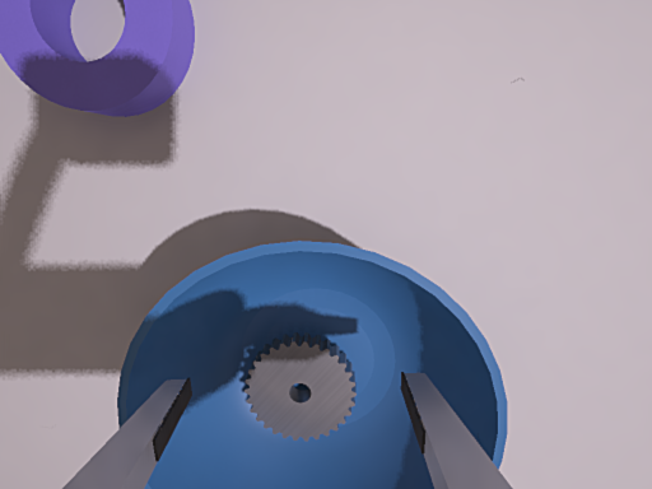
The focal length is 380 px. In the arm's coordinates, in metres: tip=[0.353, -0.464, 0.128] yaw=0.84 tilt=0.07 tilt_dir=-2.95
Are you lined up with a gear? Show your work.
Gear: pixel (296, 403)
Where the gripper would land: (307, 329)
Gap right in the image ≈ -0.005 m
Gap up in the image ≈ -0.029 m
Image right, in the arm's axes = (cos(yaw), sin(yaw)) = (cos(0.84), sin(0.84)) = (0.667, 0.745)
Image up, in the arm's axes = (-sin(yaw), cos(yaw)) = (-0.745, 0.667)
Move = gap right × image right + gap up × image up = -0.005 × (0.667, 0.745) + (-0.029) × (-0.745, 0.667) = (0.018, -0.023) m
Target = tip + move = (0.353, -0.464) + (0.018, -0.023) = (0.371, -0.487) m
Length of the move = √(0.018² + (-0.023)²) = 0.029 m
Lined up (within 0.02 m)? 0.029 ≥ 0.02, so no
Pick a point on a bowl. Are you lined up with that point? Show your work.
Bowl: pixel (334, 311)
Where the gripper would land: (307, 329)
Gap right in the image ≈ 0.012 m
Gap up in the image ≈ 0.008 m
Image right, in the arm's axes = (cos(yaw), sin(yaw)) = (cos(0.84), sin(0.84)) = (0.667, 0.745)
Image up, in the arm's axes = (-sin(yaw), cos(yaw)) = (-0.745, 0.667)
Move = gap right × image right + gap up × image up = 0.012 × (0.667, 0.745) + 0.008 × (-0.745, 0.667) = (0.002, 0.014) m
Target = tip + move = (0.353, -0.464) + (0.002, 0.014) = (0.355, -0.450) m
Length of the move = √(0.002² + 0.014²) = 0.014 m
Lined up (within 0.02 m)? 0.014 < 0.02, so yes
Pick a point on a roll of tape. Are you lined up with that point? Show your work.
Roll of tape: pixel (112, 78)
Where the gripper would land: (307, 329)
Gap right in the image ≈ -0.061 m
Gap up in the image ≈ 0.100 m
Image right, in the arm's axes = (cos(yaw), sin(yaw)) = (cos(0.84), sin(0.84)) = (0.667, 0.745)
Image up, in the arm's axes = (-sin(yaw), cos(yaw)) = (-0.745, 0.667)
Move = gap right × image right + gap up × image up = -0.061 × (0.667, 0.745) + 0.100 × (-0.745, 0.667) = (-0.115, 0.021) m
Target = tip + move = (0.353, -0.464) + (-0.115, 0.021) = (0.238, -0.443) m
Length of the move = √((-0.115)² + 0.021²) = 0.117 m
Lined up (within 0.02 m)? 0.117 ≥ 0.02, so no
